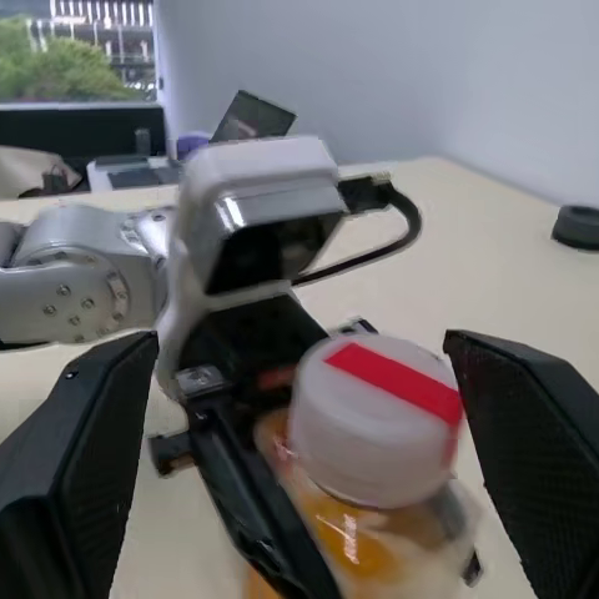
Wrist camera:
true width of the white cap - 3.6 centimeters
